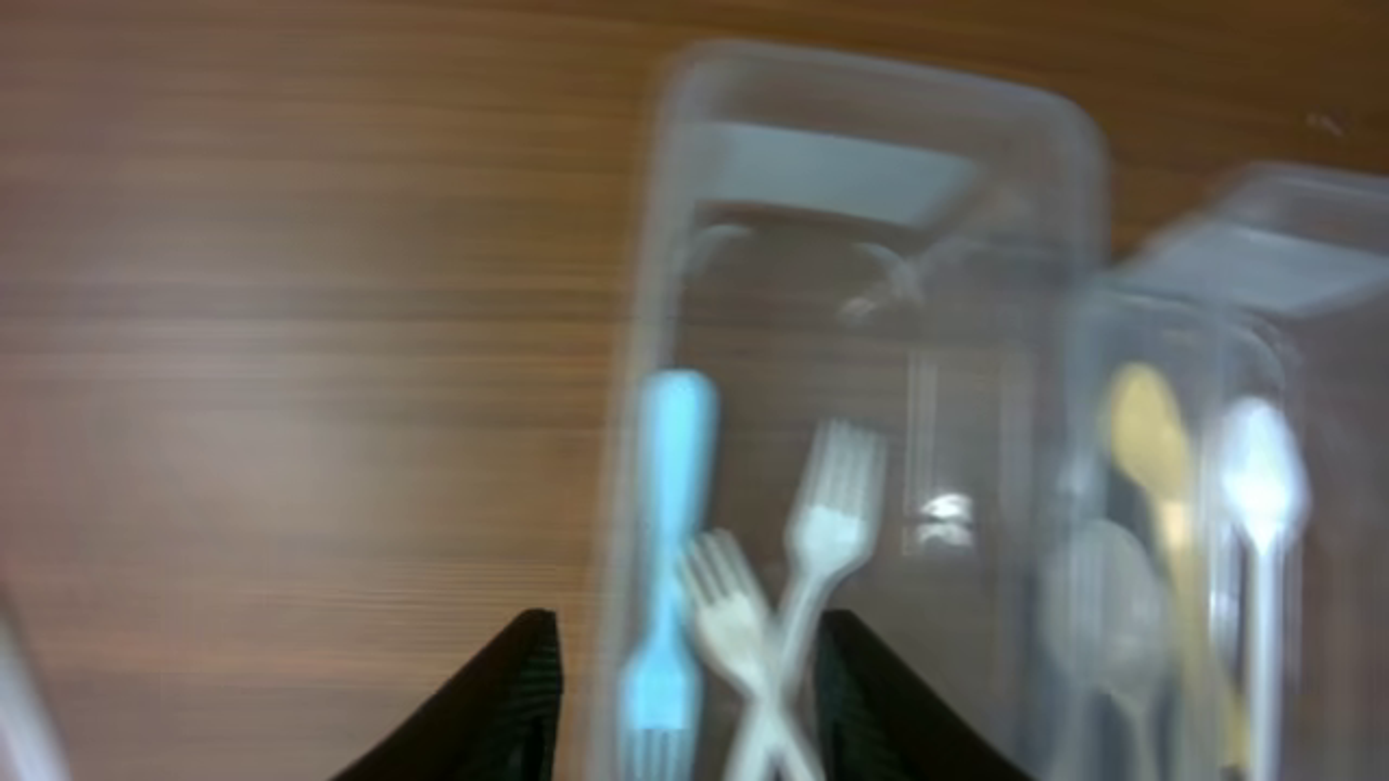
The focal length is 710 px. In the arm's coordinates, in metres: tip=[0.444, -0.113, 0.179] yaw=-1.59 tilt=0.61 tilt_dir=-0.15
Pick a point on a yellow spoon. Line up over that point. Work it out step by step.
Yellow spoon: pixel (1151, 445)
Spot straight below the gripper: (650, 549)
Gap right in the image ≈ 0.217 m
Gap up in the image ≈ 0.043 m
Image right, in the arm's axes = (cos(yaw), sin(yaw)) = (cos(-1.59), sin(-1.59)) = (-0.019, -1.000)
Image up, in the arm's axes = (-sin(yaw), cos(yaw)) = (1.000, -0.019)
Move = gap right · image right + gap up · image up = 0.217 · (-0.019, -1.000) + 0.043 · (1.000, -0.019) = (0.039, -0.218) m
New position = tip + move = (0.444, -0.113) + (0.039, -0.218) = (0.483, -0.331) m
Length of the move = √(0.039² + (-0.218)²) = 0.221 m
Lined up already (within 0.02 m)? 0.221 ≥ 0.02, so no
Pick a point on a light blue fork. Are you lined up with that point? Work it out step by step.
Light blue fork: pixel (663, 686)
Spot straight below the gripper: (650, 549)
Gap right in the image ≈ 0.006 m
Gap up in the image ≈ -0.051 m
Image right, in the arm's axes = (cos(yaw), sin(yaw)) = (cos(-1.59), sin(-1.59)) = (-0.019, -1.000)
Image up, in the arm's axes = (-sin(yaw), cos(yaw)) = (1.000, -0.019)
Move = gap right · image right + gap up · image up = 0.006 · (-0.019, -1.000) + (-0.051) · (1.000, -0.019) = (-0.051, -0.005) m
New position = tip + move = (0.444, -0.113) + (-0.051, -0.005) = (0.393, -0.118) m
Length of the move = √((-0.051)² + (-0.005)²) = 0.051 m
Lined up (within 0.02 m)? 0.051 ≥ 0.02, so no
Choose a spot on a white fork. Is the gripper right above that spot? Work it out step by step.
White fork: pixel (730, 617)
Spot straight below the gripper: (650, 549)
Gap right in the image ≈ 0.033 m
Gap up in the image ≈ -0.026 m
Image right, in the arm's axes = (cos(yaw), sin(yaw)) = (cos(-1.59), sin(-1.59)) = (-0.019, -1.000)
Image up, in the arm's axes = (-sin(yaw), cos(yaw)) = (1.000, -0.019)
Move = gap right · image right + gap up · image up = 0.033 · (-0.019, -1.000) + (-0.026) · (1.000, -0.019) = (-0.027, -0.033) m
New position = tip + move = (0.444, -0.113) + (-0.027, -0.033) = (0.417, -0.146) m
Length of the move = √((-0.027)² + (-0.033)²) = 0.043 m
Lined up (within 0.02 m)? 0.043 ≥ 0.02, so no
